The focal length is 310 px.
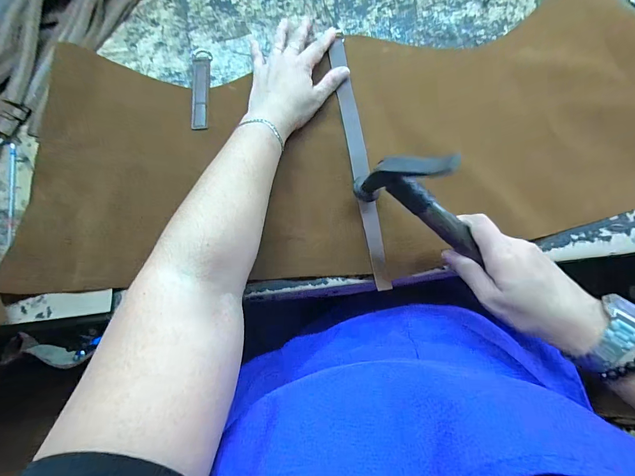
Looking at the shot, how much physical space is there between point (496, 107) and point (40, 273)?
571 mm

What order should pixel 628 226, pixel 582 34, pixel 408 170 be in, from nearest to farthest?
pixel 408 170 → pixel 628 226 → pixel 582 34

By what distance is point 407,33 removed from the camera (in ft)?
1.353

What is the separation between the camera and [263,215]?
0.297 meters

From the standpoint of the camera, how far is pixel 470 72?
40.1cm

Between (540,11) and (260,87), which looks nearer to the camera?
(260,87)

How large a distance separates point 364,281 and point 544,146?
272mm

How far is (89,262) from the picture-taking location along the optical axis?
350 mm

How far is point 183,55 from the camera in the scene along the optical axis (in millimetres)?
412

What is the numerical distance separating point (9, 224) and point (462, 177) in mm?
537

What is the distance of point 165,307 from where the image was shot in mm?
197

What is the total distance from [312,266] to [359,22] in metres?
0.333

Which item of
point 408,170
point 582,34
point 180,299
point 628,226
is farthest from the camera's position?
point 582,34

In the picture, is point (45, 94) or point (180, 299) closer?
point (180, 299)

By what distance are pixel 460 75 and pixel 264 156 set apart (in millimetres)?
282

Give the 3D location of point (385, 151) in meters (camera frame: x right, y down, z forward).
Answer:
(0.081, -0.103, 0.374)

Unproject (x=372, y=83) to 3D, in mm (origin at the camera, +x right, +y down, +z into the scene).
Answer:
(69, -194, 392)

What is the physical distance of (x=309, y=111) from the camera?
14.45 inches

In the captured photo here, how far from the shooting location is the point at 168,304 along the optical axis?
19.9cm

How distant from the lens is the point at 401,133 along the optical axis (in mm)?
383

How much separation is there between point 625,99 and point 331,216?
0.368 meters

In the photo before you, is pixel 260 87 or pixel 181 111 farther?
pixel 181 111

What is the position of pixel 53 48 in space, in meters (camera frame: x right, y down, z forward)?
(-0.339, -0.243, 0.401)
